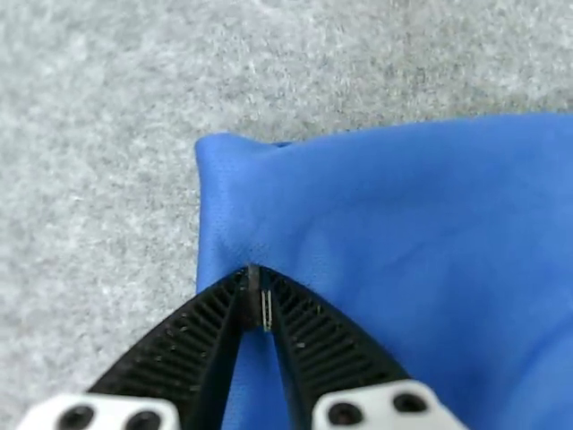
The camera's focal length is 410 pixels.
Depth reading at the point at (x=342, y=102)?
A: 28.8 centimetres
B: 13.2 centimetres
B
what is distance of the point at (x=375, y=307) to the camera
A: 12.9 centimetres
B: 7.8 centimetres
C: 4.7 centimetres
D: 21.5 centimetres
A
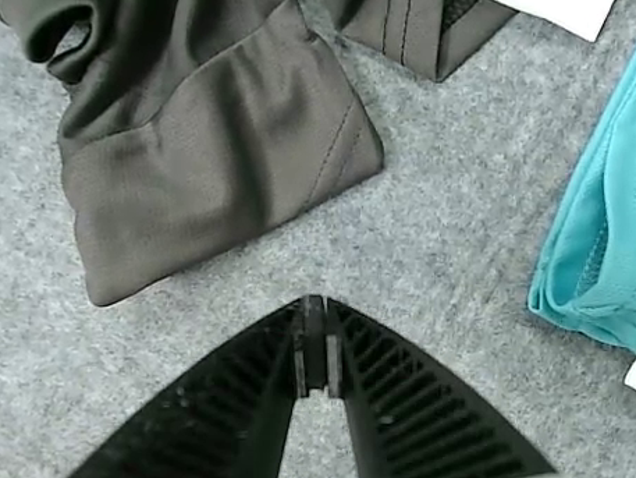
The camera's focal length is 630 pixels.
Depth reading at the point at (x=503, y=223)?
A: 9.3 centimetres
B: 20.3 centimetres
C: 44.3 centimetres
B
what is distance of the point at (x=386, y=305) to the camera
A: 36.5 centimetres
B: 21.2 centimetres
B
